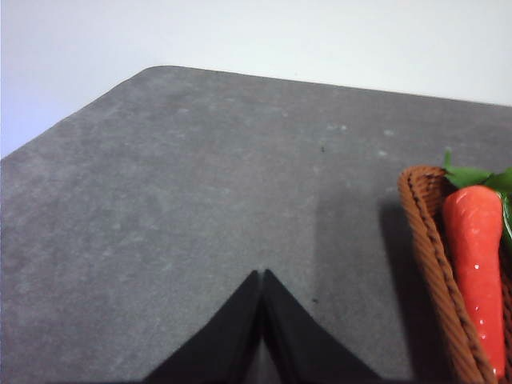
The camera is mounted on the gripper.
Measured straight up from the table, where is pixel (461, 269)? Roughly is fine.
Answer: 4 centimetres.
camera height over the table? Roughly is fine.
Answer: 22 centimetres.
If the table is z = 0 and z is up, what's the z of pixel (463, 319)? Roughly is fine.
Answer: 7 centimetres.
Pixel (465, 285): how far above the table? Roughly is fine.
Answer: 4 centimetres.
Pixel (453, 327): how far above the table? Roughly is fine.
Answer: 6 centimetres.
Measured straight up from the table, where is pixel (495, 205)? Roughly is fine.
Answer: 7 centimetres.
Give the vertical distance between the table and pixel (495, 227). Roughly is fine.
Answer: 6 centimetres.
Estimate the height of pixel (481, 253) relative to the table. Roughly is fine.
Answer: 5 centimetres.
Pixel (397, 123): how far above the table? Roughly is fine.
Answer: 0 centimetres.
